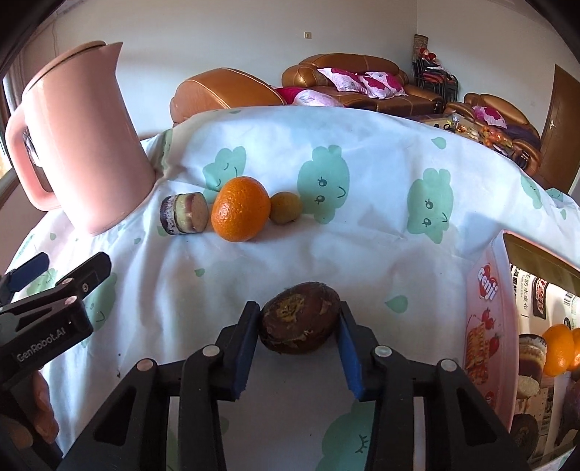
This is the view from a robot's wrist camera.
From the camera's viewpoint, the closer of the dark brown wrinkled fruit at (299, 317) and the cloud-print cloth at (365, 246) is the dark brown wrinkled fruit.
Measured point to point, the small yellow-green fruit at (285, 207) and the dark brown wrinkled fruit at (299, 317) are 9.4 cm apart.
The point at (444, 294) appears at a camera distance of 12.3 cm.
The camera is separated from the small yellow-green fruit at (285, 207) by 17.0 cm.
